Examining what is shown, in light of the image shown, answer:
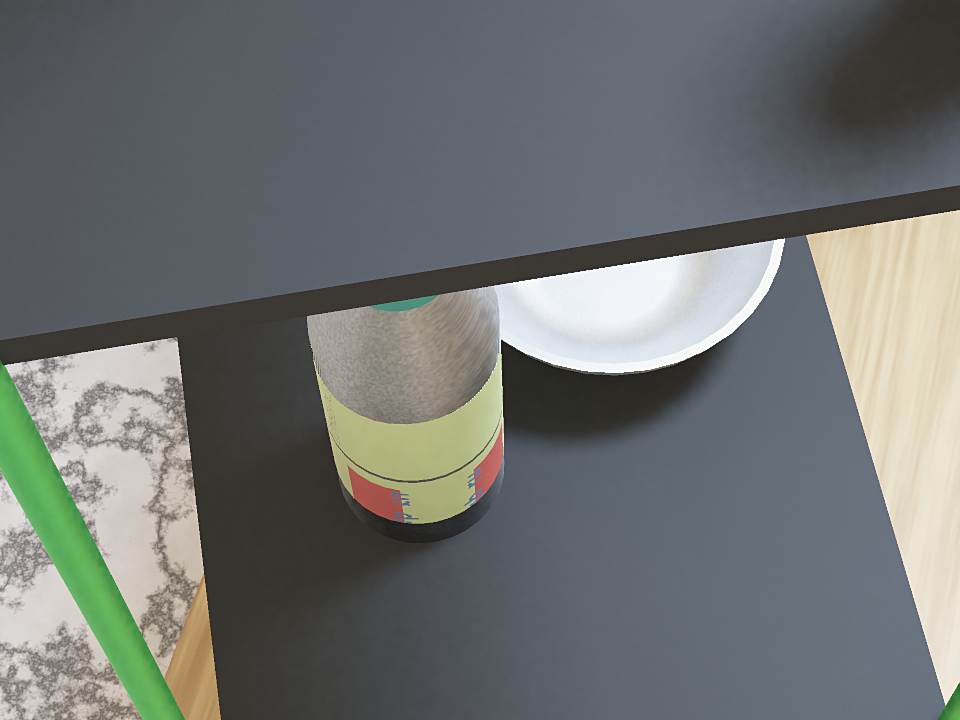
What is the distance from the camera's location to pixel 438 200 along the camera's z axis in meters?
0.295

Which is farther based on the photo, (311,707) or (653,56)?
(311,707)

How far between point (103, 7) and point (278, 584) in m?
0.297

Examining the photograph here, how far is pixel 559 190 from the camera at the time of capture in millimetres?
295

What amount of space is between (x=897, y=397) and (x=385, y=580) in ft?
1.418

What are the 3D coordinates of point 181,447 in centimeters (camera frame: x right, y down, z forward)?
(-29.4, 8.6, 193.2)

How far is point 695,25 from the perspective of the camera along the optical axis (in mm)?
309

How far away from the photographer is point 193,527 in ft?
6.206

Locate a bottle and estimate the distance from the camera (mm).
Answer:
(415,410), 511 mm

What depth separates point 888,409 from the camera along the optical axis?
0.944 metres

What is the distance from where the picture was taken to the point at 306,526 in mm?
593

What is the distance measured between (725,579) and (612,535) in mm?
36

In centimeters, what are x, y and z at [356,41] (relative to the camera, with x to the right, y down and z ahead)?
(-2.0, -5.0, 31.0)

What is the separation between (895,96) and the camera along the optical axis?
0.302 m

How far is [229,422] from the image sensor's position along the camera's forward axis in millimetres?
610

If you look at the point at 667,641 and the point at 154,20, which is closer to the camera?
the point at 154,20

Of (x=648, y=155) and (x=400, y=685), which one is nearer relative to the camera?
(x=648, y=155)
